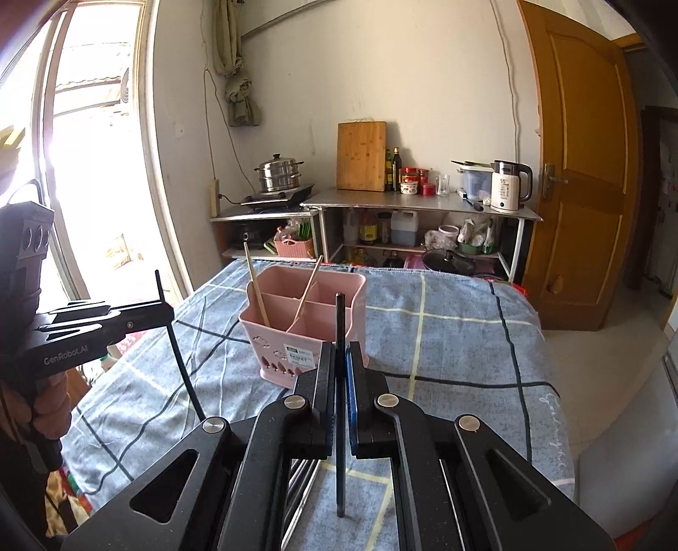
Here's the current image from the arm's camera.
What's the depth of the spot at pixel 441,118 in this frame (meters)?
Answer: 1.21 m
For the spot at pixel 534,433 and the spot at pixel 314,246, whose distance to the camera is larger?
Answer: the spot at pixel 314,246
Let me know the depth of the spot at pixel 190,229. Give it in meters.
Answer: 1.34 m
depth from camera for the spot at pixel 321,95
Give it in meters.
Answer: 1.34 m
